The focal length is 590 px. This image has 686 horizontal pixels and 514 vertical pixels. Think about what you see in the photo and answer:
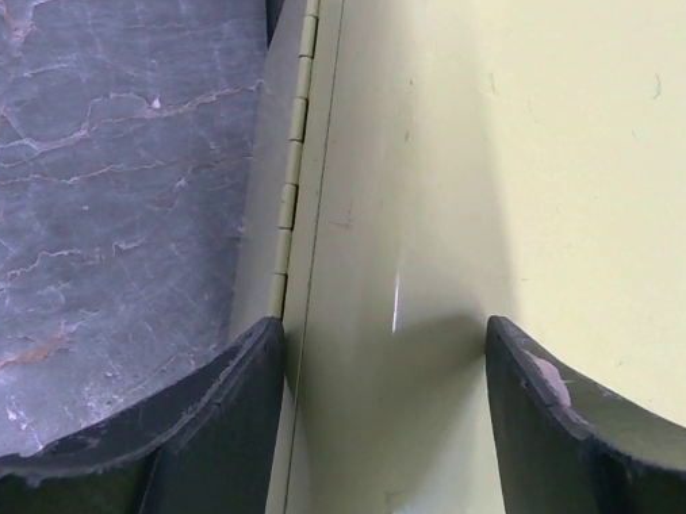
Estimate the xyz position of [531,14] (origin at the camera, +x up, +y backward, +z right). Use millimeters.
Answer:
(68, -159, 52)

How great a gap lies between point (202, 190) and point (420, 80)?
20.7cm

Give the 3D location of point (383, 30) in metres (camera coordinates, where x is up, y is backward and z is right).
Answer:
(0.056, -0.145, 0.010)

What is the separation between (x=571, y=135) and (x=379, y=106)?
0.197 feet

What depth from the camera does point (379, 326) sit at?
137 millimetres

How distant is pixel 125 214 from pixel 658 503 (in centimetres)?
30.5

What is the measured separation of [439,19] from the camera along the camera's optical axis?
0.483 feet

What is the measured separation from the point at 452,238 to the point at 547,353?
0.140ft

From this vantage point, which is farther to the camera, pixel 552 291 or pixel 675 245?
pixel 675 245

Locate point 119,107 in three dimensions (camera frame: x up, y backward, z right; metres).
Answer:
(0.080, -0.321, -0.118)

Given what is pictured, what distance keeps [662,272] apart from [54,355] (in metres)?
0.277

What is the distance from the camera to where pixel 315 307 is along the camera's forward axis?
0.467 ft

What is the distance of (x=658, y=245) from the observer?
176 mm

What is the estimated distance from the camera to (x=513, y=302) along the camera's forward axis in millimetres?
152

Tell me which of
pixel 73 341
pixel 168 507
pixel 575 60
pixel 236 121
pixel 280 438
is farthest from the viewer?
pixel 236 121

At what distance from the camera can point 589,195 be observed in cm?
16.5

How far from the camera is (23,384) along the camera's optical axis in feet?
0.975

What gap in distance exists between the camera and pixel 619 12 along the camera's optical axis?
17.2 centimetres

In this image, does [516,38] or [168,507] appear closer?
[168,507]

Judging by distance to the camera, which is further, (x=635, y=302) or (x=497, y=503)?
(x=635, y=302)

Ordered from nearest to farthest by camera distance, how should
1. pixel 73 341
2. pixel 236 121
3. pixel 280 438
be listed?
pixel 280 438 < pixel 73 341 < pixel 236 121

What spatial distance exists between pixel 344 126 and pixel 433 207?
30 millimetres

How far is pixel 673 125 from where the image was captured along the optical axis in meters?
0.181
